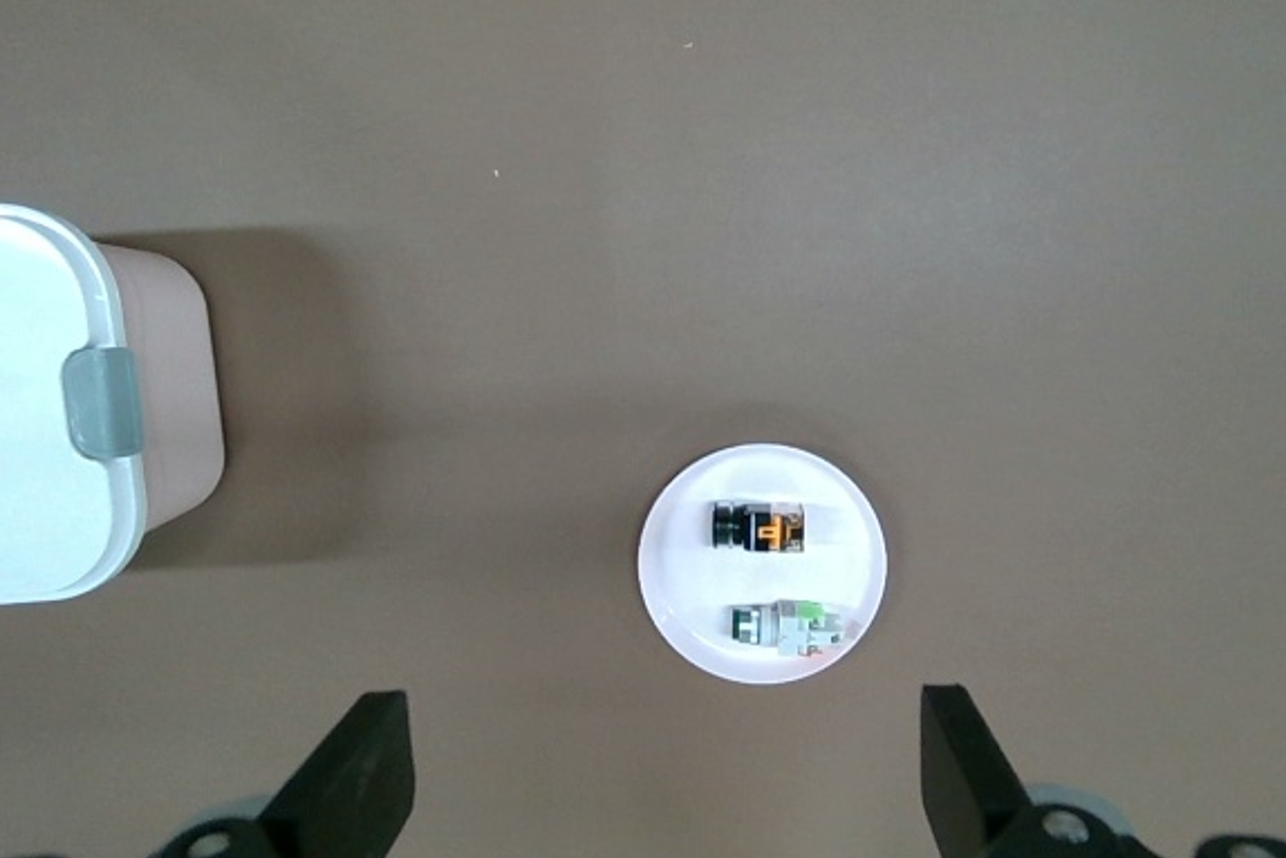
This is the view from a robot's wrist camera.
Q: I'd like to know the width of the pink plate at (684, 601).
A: 18.6 cm
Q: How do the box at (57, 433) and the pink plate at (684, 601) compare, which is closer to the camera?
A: the box
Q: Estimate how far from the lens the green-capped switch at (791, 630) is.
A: 64.7 cm
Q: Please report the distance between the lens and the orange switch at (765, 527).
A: 62.8 cm
